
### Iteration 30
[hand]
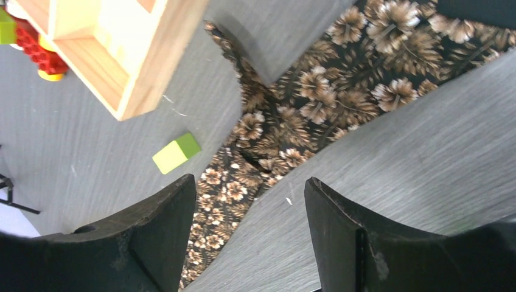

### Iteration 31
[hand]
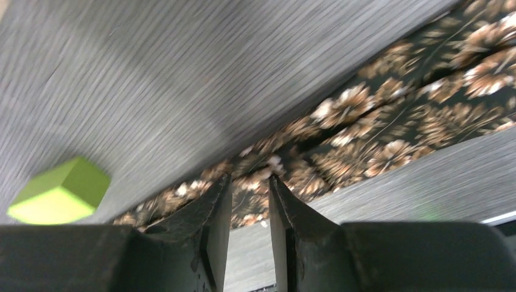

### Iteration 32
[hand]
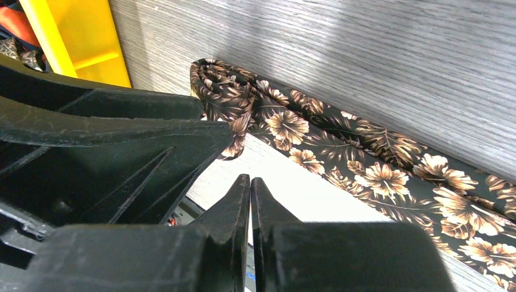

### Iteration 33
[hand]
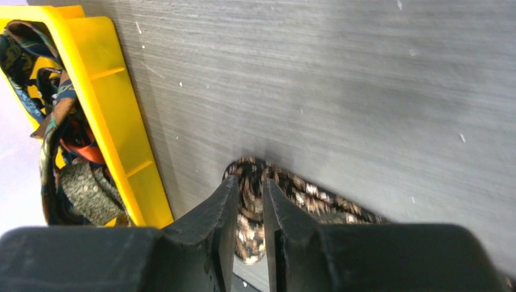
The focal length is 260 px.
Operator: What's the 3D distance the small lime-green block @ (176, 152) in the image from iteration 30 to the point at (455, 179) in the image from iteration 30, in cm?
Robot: About 24.3 centimetres
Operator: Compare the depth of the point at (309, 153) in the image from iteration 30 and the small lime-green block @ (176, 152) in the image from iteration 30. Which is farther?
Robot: The small lime-green block @ (176, 152) in the image from iteration 30
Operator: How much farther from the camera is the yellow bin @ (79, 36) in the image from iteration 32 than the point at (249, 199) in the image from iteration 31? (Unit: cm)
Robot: 3.8 centimetres
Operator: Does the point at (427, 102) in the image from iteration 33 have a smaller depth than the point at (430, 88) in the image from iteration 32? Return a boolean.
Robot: False
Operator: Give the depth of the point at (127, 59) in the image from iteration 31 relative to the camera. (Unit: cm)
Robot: About 11.4 centimetres
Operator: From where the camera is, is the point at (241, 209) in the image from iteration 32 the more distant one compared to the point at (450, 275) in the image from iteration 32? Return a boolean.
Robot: False
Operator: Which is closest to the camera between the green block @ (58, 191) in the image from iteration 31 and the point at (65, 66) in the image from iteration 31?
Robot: The point at (65, 66) in the image from iteration 31
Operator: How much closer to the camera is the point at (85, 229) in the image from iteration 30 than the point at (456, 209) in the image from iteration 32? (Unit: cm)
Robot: 5.0 centimetres
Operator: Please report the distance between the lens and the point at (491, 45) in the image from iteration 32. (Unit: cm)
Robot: About 9.3 centimetres
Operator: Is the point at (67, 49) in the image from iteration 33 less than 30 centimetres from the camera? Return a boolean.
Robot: True
